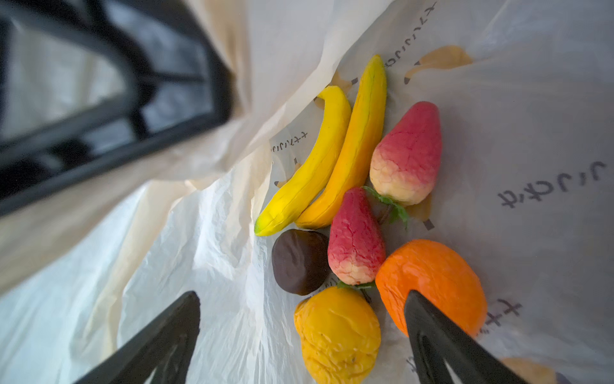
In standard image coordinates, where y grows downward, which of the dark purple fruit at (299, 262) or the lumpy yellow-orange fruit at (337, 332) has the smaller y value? the dark purple fruit
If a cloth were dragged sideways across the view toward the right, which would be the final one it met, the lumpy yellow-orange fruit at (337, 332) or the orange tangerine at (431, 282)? the orange tangerine
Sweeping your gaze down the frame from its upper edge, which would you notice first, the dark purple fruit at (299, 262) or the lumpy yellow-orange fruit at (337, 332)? the dark purple fruit
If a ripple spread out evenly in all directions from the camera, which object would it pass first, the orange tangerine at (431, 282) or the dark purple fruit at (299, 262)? the orange tangerine
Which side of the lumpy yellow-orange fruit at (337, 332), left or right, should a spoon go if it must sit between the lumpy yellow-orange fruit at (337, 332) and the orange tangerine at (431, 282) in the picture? right
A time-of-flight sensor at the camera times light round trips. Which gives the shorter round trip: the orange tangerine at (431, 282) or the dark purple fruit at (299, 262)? the orange tangerine
